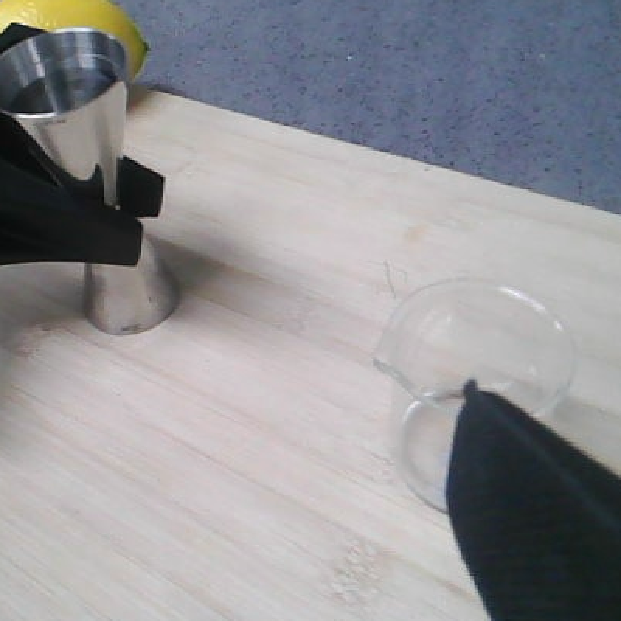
### Is the lemon at a distance of less than 20 inches from the tips of the gripper fingers?
yes

